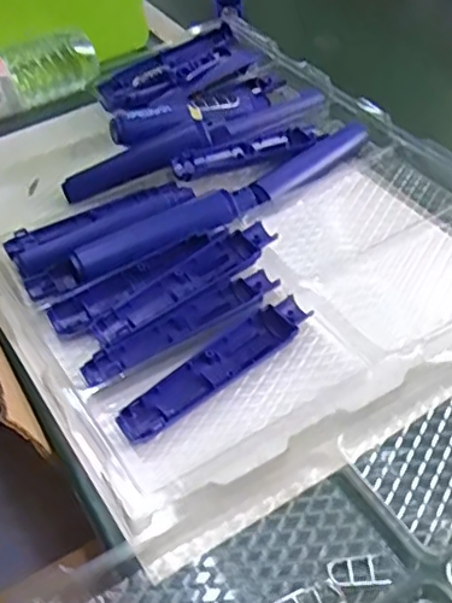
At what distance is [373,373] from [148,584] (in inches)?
8.42

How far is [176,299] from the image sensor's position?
0.560 m

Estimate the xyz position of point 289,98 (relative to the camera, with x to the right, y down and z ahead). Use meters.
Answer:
(0.070, -0.219, 0.758)

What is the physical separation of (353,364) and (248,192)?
20.6 centimetres

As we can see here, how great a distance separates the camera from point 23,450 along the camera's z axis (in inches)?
33.92

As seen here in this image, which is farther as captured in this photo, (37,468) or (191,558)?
(37,468)

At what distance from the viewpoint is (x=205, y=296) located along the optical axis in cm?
55.1

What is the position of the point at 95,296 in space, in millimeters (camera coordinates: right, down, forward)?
(-106, -4, 560)

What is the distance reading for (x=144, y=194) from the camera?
25.90 inches

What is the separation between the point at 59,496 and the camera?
34.24 inches

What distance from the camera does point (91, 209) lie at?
0.654 metres

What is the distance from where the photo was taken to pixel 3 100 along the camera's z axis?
2.611 ft

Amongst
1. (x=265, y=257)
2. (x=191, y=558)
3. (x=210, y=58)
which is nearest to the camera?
(x=191, y=558)

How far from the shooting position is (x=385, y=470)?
43.6 centimetres

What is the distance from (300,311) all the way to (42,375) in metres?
0.201

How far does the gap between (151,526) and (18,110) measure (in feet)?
1.877

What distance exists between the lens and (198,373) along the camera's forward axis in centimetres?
50.5

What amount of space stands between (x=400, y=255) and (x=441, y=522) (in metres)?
0.254

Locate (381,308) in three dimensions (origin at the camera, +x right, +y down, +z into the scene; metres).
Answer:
(0.126, 0.006, 0.545)

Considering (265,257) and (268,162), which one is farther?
(268,162)

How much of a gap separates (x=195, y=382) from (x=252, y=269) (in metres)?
0.118

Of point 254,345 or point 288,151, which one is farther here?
point 288,151

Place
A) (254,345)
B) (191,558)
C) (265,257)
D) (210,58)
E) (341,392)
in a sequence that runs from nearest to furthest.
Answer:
(191,558) < (341,392) < (254,345) < (265,257) < (210,58)
